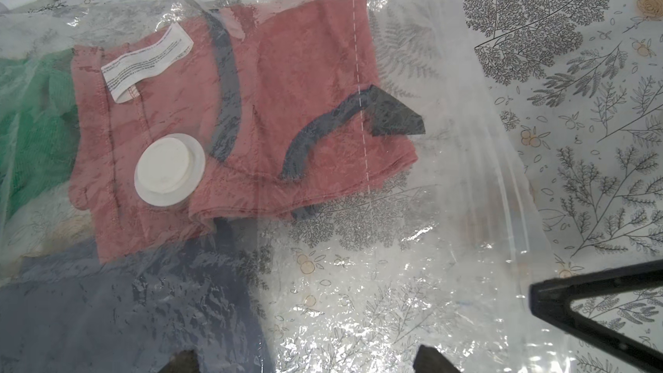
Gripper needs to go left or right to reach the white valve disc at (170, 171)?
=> Left
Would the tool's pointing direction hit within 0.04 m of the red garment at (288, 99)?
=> No
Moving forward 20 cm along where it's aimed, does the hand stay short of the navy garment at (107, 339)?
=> No
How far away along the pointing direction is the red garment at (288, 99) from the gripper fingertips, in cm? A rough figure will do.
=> 16 cm
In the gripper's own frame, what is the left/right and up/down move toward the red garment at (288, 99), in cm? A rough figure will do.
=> 1 cm left and 7 cm up
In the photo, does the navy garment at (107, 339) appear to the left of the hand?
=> Yes
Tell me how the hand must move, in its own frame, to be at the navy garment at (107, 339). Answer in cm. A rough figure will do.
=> 15 cm left, 8 cm down and 7 cm forward
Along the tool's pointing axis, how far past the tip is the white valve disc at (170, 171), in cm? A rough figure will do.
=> 11 cm
